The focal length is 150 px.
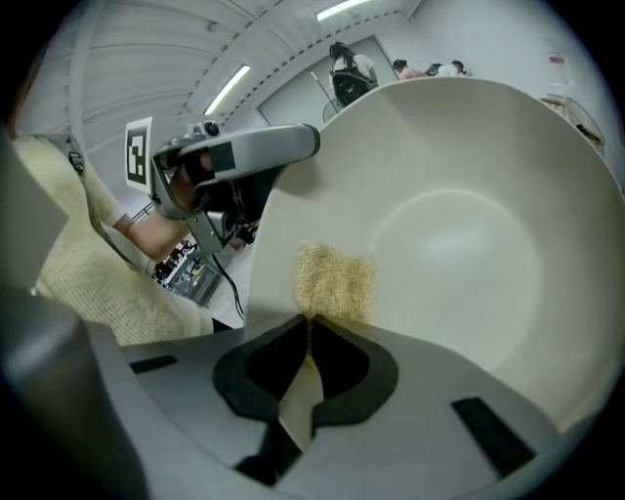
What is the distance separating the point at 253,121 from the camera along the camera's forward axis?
3.357 m

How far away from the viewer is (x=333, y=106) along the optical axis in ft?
8.369

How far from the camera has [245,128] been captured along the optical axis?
11.529ft
